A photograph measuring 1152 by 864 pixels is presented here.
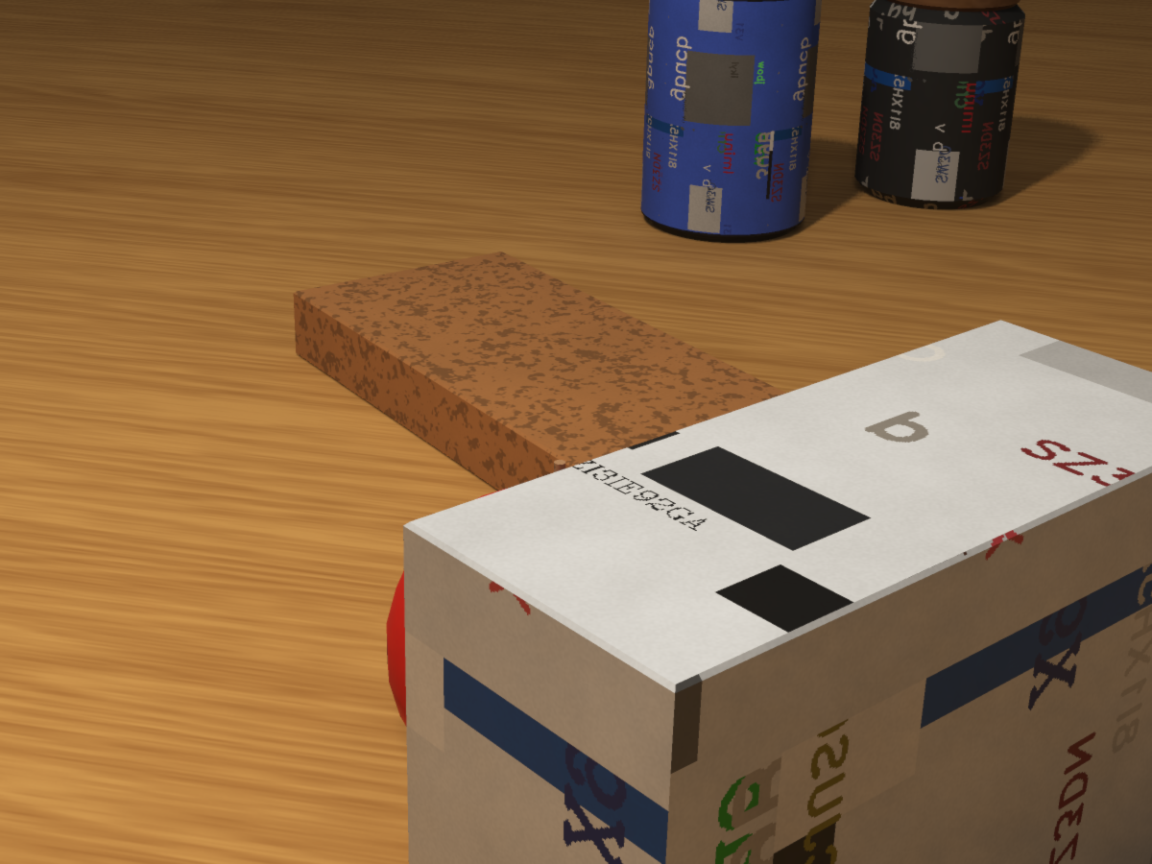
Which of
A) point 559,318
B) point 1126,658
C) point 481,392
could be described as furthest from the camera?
point 559,318

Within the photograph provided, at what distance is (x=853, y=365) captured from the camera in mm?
654

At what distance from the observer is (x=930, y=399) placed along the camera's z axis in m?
0.353

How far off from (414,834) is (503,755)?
4.0cm

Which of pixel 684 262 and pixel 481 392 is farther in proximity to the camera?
pixel 684 262

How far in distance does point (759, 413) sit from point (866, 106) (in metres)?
0.524

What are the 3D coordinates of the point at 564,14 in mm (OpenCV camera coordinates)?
(-8, -289, 1239)

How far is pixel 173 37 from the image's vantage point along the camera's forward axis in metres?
1.139

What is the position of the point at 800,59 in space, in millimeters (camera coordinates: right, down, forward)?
(95, -158, 756)

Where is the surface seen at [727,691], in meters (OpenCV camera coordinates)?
(0.022, 0.038, 0.262)

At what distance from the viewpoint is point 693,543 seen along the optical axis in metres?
0.295

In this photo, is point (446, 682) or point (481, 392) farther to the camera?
point (481, 392)

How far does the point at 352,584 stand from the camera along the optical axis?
1.624ft

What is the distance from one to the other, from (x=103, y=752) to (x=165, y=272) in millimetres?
345

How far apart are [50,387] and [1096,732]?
397 mm

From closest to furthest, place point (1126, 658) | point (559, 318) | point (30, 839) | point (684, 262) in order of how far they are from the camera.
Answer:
point (1126, 658) < point (30, 839) < point (559, 318) < point (684, 262)

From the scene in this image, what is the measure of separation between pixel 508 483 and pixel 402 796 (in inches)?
6.08

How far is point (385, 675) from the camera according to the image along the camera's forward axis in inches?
17.81

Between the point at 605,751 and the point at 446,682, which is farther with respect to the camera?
the point at 446,682

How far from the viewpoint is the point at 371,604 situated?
485 millimetres

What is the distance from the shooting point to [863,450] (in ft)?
1.083

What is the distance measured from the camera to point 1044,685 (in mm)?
326

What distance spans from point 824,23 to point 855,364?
63.7 cm
